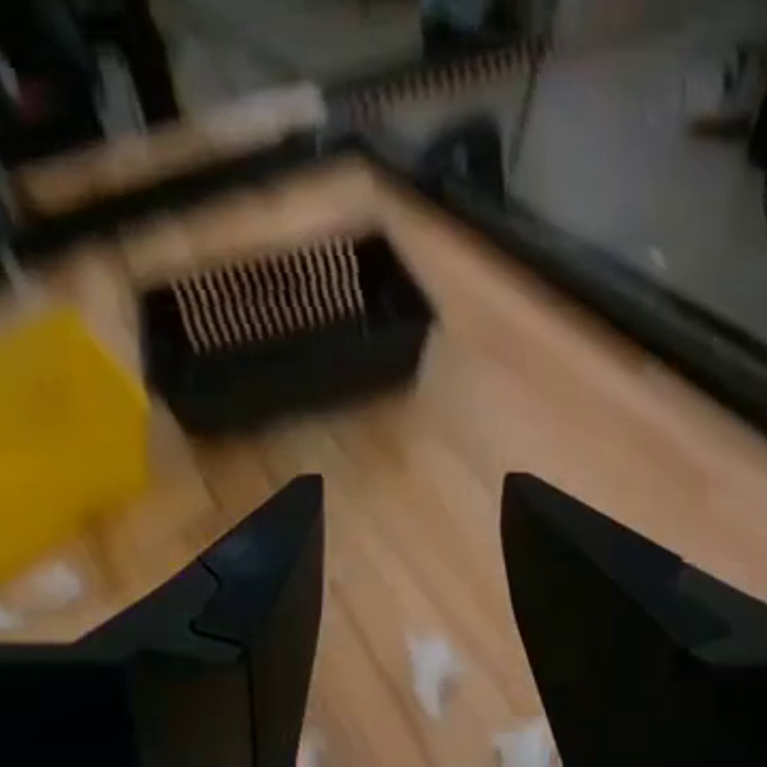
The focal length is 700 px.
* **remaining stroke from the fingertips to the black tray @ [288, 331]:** 331 millimeters
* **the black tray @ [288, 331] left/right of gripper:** left
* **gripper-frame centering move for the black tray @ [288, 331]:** left 46 millimeters / down 67 millimeters
